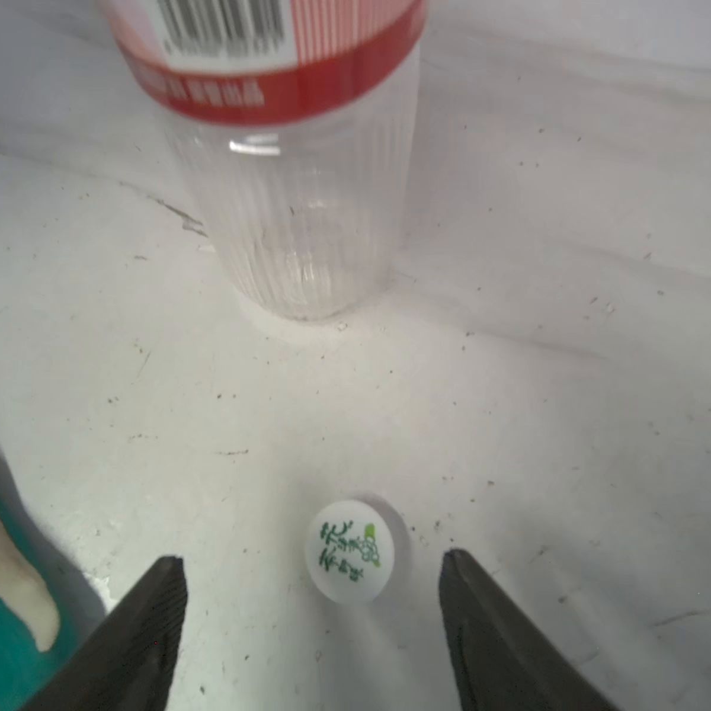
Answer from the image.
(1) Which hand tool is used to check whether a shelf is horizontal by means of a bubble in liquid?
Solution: A spirit level
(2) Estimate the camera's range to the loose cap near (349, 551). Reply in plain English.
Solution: Somewhere near 0.131 meters.
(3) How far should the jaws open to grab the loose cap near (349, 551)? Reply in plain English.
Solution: 0.030 meters wide.
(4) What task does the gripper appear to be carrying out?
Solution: The gripper appears to be positioning its fingers to pick up the small round white item between them.
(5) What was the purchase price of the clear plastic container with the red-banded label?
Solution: The price of the container cannot be determined from the photo.
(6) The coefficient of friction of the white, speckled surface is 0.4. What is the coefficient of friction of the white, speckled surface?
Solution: The coefficient of friction of the white, speckled surface is 0.4.
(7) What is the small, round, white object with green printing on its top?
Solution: A bottle cap
